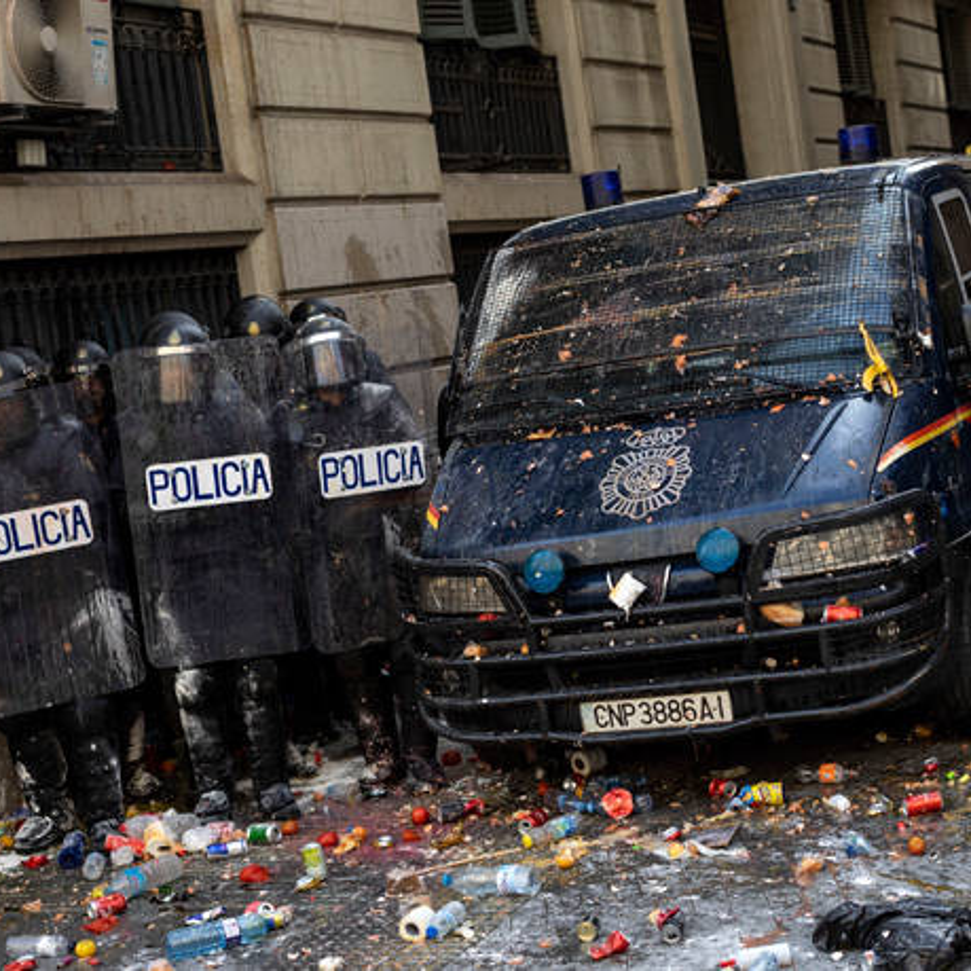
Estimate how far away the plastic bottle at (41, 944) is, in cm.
604.3
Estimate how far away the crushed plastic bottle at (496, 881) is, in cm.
590.2
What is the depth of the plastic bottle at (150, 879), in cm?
658.6
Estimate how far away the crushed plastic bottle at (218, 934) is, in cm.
576.6
